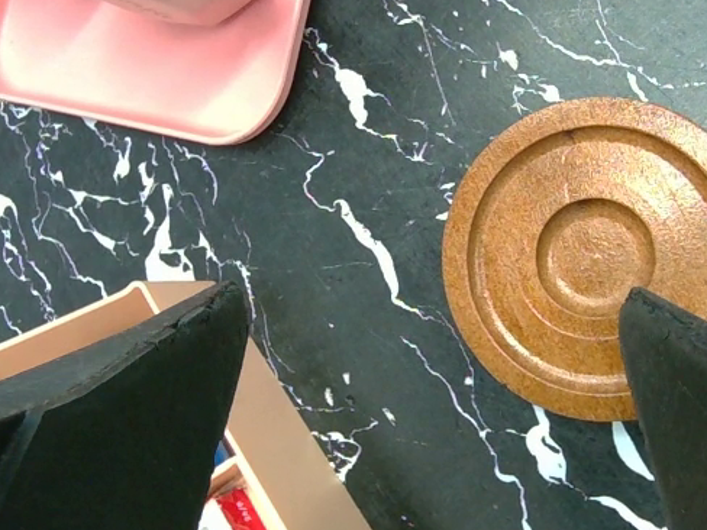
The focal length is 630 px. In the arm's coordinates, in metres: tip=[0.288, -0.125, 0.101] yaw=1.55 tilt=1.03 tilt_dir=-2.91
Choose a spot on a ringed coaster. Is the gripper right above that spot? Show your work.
Ringed coaster: pixel (607, 204)
Where the gripper would land: (519, 295)
Gap right in the picture ≈ 0.031 m
Gap up in the picture ≈ 0.031 m
Picture right, in the arm's axes = (cos(yaw), sin(yaw)) = (cos(1.55), sin(1.55)) = (0.021, 1.000)
Picture up, in the arm's axes = (-sin(yaw), cos(yaw)) = (-1.000, 0.021)
Move = gap right × picture right + gap up × picture up = 0.031 × (0.021, 1.000) + 0.031 × (-1.000, 0.021) = (-0.030, 0.032) m
Goal = tip + move = (0.288, -0.125) + (-0.030, 0.032) = (0.258, -0.093) m
Length of the move = √((-0.030)² + 0.032²) = 0.044 m
Lined up (within 0.02 m)? 0.044 ≥ 0.02, so no
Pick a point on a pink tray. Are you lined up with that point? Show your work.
Pink tray: pixel (78, 58)
Where the gripper would land: (519, 295)
Gap right in the picture ≈ -0.241 m
Gap up in the picture ≈ 0.122 m
Picture right, in the arm's axes = (cos(yaw), sin(yaw)) = (cos(1.55), sin(1.55)) = (0.021, 1.000)
Picture up, in the arm's axes = (-sin(yaw), cos(yaw)) = (-1.000, 0.021)
Move = gap right × picture right + gap up × picture up = -0.241 × (0.021, 1.000) + 0.122 × (-1.000, 0.021) = (-0.127, -0.238) m
Goal = tip + move = (0.288, -0.125) + (-0.127, -0.238) = (0.161, -0.363) m
Length of the move = √((-0.127)² + (-0.238)²) = 0.270 m
Lined up (within 0.02 m)? 0.270 ≥ 0.02, so no
